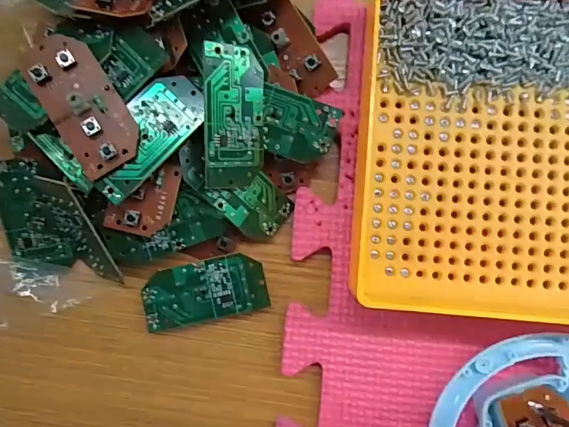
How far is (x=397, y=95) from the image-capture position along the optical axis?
203 millimetres

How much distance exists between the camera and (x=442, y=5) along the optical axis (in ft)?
0.648

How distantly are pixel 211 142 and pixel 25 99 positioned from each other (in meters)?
0.082

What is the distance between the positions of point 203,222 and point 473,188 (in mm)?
126

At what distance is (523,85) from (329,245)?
11.5cm

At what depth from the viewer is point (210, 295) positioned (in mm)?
207

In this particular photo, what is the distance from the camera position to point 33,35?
0.706ft

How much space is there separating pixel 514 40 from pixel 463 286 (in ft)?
0.369

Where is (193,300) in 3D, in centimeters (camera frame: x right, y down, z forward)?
(-4.4, 4.2, 20.8)

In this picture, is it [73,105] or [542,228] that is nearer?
[73,105]

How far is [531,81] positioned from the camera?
0.660ft

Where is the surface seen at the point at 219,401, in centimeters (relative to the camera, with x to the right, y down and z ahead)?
(-3.3, 9.5, 21.8)

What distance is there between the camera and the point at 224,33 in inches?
7.92

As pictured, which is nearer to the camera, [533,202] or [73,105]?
[73,105]

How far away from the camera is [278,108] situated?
198mm

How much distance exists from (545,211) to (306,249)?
10.9cm

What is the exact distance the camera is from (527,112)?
0.203m

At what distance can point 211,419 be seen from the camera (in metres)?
0.218

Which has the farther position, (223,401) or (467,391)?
(223,401)

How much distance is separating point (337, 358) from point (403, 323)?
0.116 ft

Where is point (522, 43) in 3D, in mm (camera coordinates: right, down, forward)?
(106, -76, 198)
